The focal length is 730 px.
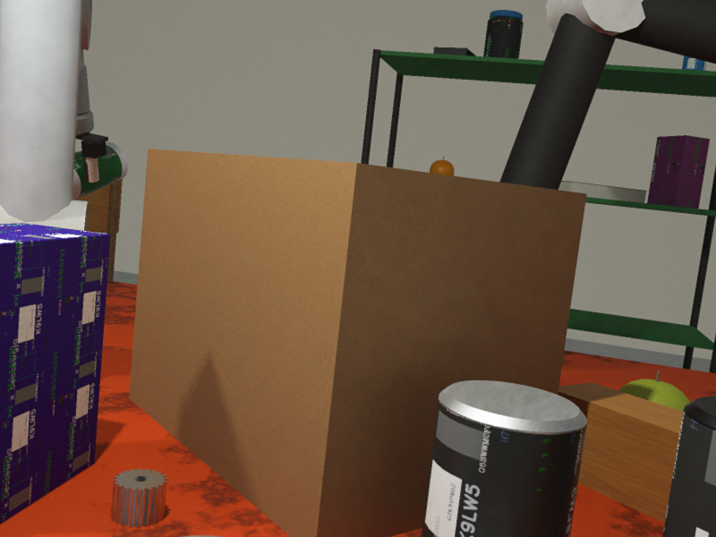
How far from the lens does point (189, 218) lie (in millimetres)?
548

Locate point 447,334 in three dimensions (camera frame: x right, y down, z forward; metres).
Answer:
(0.055, 0.040, 0.442)

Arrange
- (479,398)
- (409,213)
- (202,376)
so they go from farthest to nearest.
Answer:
1. (202,376)
2. (409,213)
3. (479,398)

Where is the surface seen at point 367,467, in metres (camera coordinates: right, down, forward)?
(0.005, 0.115, 0.420)

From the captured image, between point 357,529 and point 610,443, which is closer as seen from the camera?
point 357,529

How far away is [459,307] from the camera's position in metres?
0.45

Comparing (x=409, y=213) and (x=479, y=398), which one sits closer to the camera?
(x=479, y=398)

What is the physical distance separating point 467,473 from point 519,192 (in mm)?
194

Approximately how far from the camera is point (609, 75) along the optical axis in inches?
64.60

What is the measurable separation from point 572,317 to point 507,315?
4.418ft

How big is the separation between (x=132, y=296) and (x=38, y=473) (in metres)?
0.71

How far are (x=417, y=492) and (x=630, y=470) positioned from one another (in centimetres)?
17.8

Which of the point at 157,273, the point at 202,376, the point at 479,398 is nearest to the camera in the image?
the point at 479,398

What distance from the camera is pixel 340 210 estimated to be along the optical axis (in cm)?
39.3

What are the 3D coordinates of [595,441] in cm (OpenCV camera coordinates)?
(17.9, 13.1, 54.7)

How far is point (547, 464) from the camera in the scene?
1.098 feet

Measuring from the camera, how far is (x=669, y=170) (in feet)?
5.25

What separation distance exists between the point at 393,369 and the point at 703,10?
0.68 meters

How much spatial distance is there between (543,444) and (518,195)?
0.595 feet

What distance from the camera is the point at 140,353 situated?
0.62 m

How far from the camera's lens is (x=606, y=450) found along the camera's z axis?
0.54m

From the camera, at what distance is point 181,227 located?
0.56 meters
